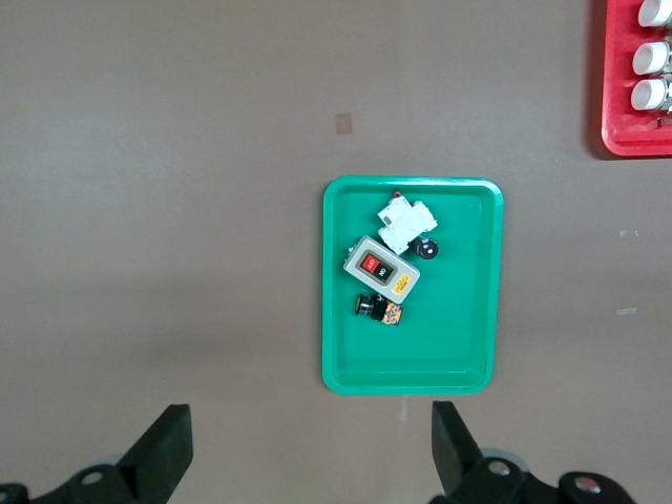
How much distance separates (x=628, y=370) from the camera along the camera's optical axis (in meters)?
0.662

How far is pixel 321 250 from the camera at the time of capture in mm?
619

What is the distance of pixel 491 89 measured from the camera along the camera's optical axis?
0.596 meters

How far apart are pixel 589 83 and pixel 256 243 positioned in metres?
0.551

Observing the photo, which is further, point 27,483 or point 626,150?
point 27,483

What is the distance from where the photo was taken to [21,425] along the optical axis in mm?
641

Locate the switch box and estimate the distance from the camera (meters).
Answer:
[381, 269], 0.569 meters

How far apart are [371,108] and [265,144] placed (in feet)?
0.538

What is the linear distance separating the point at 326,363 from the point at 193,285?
0.768 ft

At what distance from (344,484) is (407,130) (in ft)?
1.894

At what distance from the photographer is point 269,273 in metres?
0.622

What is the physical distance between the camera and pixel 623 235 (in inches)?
24.88

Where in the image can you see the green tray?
(347, 357)

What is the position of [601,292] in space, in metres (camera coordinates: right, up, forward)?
(0.417, -0.057, 0.643)

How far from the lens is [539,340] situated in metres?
0.650

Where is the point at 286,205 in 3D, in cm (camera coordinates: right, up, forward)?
(-7.9, 7.7, 60.9)

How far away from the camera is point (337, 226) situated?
59.8 cm

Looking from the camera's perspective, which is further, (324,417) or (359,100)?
(324,417)
